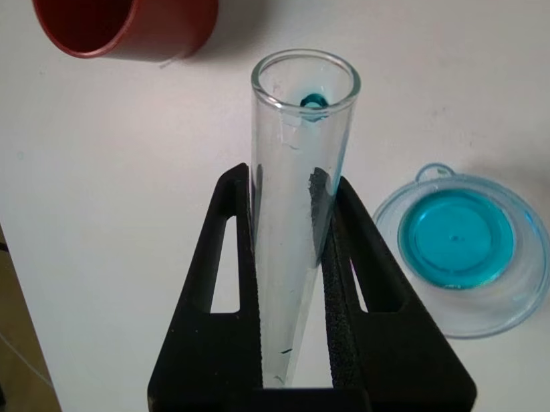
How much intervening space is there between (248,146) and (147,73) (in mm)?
104

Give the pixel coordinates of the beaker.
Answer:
(532, 292)

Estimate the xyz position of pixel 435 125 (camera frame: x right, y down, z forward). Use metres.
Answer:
(0.094, -0.048, 0.259)

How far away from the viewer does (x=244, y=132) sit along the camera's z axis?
1.008ft

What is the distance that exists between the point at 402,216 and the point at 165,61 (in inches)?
7.54

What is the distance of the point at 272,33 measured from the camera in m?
0.285

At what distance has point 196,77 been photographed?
0.313 metres

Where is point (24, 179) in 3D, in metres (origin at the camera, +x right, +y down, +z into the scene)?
(-0.249, -0.027, 0.410)

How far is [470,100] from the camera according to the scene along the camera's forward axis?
0.249 metres

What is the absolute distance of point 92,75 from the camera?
13.79 inches

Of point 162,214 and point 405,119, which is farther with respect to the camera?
point 162,214

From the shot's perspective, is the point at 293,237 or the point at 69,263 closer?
the point at 293,237

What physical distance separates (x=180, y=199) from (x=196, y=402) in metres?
0.283

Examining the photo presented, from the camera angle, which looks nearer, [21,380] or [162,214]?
[162,214]

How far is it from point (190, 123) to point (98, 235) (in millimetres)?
146

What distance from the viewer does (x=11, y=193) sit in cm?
42.2

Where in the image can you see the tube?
[291, 238]

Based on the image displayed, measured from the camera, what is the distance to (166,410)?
68 millimetres

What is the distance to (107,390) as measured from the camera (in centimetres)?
42.5

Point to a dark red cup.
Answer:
[124, 5]
